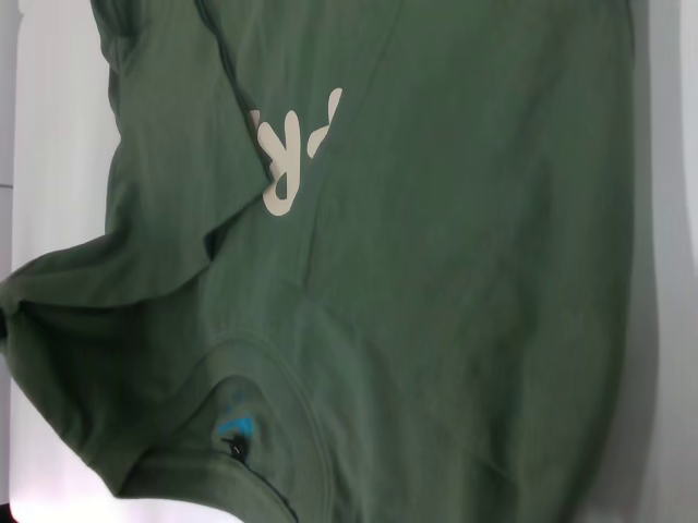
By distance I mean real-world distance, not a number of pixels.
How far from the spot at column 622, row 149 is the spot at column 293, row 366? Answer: The distance is about 7.4 inches.
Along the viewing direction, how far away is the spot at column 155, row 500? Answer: Approximately 17.9 inches.
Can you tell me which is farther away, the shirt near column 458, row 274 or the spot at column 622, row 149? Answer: The shirt near column 458, row 274.
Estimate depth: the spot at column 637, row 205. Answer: It's 7.5 inches away.
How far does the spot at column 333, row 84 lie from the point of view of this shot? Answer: Its depth is about 12.0 inches.
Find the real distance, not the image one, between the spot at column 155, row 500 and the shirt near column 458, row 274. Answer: Just about 12.6 inches.
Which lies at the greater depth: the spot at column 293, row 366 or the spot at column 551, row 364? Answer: The farther one is the spot at column 293, row 366.
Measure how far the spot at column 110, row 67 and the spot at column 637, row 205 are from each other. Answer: roughly 16.4 inches
